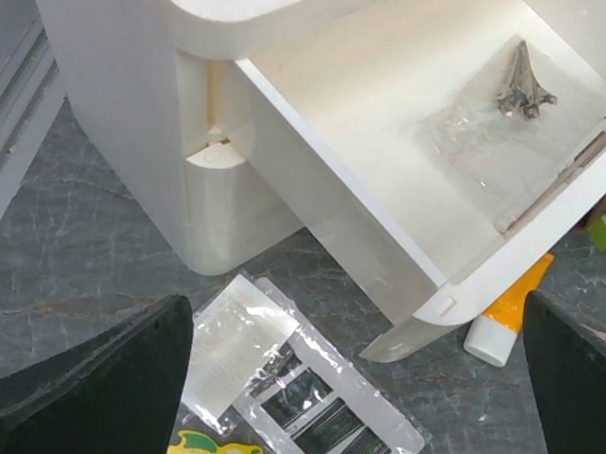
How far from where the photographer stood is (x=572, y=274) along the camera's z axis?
0.475 metres

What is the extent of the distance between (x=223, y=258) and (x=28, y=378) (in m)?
0.312

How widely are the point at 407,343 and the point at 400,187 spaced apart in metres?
0.094

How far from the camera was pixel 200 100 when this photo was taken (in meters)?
0.268

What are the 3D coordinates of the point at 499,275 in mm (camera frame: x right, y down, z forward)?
(75, 19, 214)

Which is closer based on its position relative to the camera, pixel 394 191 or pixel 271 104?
pixel 271 104

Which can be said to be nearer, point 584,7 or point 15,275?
point 584,7

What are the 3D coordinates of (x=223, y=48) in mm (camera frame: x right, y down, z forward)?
(-29, -68, 224)

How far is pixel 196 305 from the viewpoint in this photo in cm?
41.9

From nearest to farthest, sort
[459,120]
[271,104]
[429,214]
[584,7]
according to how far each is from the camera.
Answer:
1. [271,104]
2. [429,214]
3. [459,120]
4. [584,7]

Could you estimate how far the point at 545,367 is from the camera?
125mm

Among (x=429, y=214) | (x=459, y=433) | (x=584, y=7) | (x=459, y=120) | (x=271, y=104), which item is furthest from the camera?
(x=459, y=433)

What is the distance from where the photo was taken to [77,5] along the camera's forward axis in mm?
307

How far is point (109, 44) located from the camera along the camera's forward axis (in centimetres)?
29.7

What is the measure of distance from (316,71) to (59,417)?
0.860 feet

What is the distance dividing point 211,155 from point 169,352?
18.0 cm

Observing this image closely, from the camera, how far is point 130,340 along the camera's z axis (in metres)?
0.113

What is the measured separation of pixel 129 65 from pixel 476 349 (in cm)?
30.1

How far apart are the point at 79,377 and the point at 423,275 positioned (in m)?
0.142

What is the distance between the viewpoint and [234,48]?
22.5 centimetres

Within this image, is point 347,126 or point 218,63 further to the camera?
point 347,126

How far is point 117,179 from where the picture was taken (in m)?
0.455

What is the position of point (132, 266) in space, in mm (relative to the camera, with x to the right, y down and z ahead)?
(-121, 28, 426)
